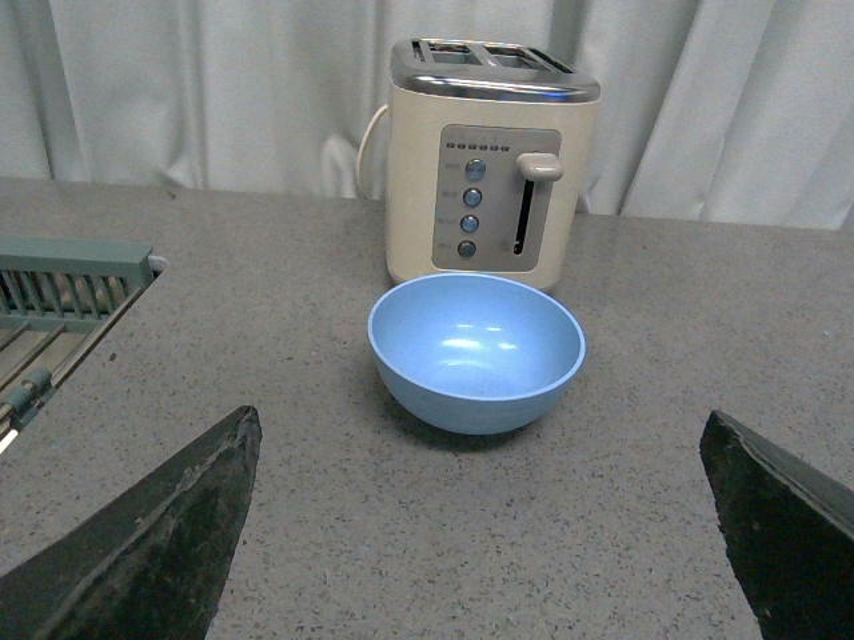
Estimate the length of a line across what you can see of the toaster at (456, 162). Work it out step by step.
Real size: about 15.2 cm
Edges: (387, 159), (583, 168)
Size in the image = sqrt((583 - 387)^2 + (168 - 159)^2) = 196 px
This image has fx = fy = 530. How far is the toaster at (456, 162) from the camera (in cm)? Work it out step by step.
Distance = focal length * real size / size in the image = 530 * 15.2 / 196 = 41.1 cm
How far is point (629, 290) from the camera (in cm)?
52.6
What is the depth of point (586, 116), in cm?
38.7
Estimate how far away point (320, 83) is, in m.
0.62
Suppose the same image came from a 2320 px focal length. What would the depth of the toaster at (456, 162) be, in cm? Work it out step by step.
Distance = focal length * real size / size in the image = 2320 * 15.2 / 196 = 179.9 cm
